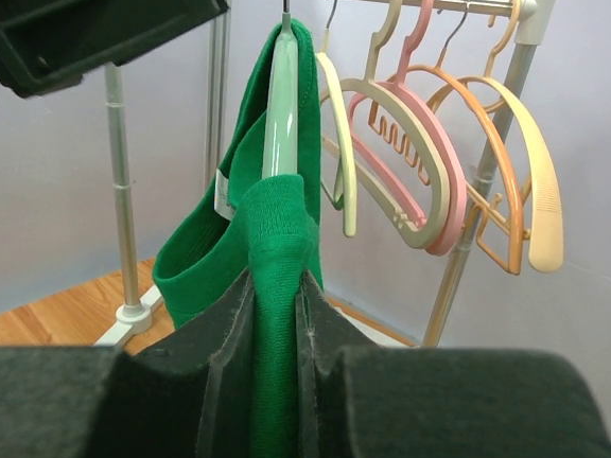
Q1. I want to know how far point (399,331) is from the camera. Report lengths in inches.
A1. Approx. 31.6 inches.

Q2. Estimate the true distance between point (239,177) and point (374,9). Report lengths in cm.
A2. Approx. 59.9 centimeters.

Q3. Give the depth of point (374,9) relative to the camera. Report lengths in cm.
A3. Approx. 67.4 centimeters.

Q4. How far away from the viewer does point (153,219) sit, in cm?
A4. Approx. 92.9 centimeters.

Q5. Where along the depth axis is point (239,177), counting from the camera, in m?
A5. Approx. 0.202 meters.

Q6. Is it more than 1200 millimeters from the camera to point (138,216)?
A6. Nope.

